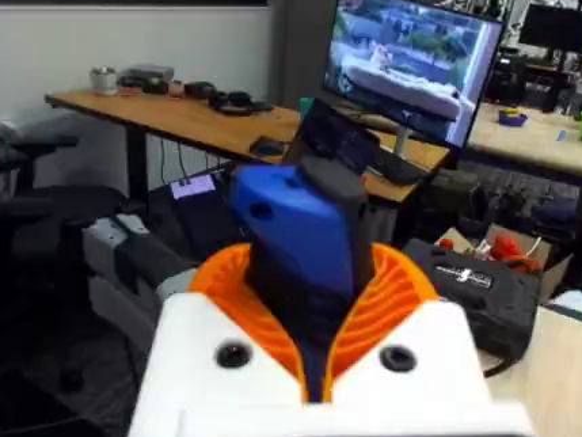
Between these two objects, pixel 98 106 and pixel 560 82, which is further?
pixel 560 82

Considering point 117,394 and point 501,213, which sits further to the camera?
point 501,213

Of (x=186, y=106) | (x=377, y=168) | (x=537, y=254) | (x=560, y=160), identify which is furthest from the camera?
(x=186, y=106)

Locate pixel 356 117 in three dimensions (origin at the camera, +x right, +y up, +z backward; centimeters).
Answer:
(29.1, 45.2, -220.9)

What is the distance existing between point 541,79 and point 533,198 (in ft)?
8.15

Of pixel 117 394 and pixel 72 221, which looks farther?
pixel 117 394

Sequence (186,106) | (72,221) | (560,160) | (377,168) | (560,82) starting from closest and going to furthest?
(72,221), (377,168), (560,160), (186,106), (560,82)

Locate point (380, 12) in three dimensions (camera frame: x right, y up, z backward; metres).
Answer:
(0.290, 0.667, -1.600)

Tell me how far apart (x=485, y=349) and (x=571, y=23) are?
5261 mm

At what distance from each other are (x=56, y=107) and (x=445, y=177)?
2.06m

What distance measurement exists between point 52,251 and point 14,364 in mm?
538

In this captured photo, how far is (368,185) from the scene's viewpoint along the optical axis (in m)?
1.57

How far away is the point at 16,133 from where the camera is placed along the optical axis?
217.7 cm

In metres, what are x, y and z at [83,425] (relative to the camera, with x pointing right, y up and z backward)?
(-0.673, -0.672, -1.623)

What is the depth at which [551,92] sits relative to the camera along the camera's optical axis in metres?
4.63

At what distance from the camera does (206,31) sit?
10.054 ft

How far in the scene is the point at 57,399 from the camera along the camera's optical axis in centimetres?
170.7

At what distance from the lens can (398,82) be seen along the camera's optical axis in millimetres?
1602

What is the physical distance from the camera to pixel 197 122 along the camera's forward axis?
6.554 ft

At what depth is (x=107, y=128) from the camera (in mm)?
2650

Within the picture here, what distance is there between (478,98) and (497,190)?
164.8 centimetres

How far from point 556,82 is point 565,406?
185.62 inches

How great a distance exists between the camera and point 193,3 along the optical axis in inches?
114.58
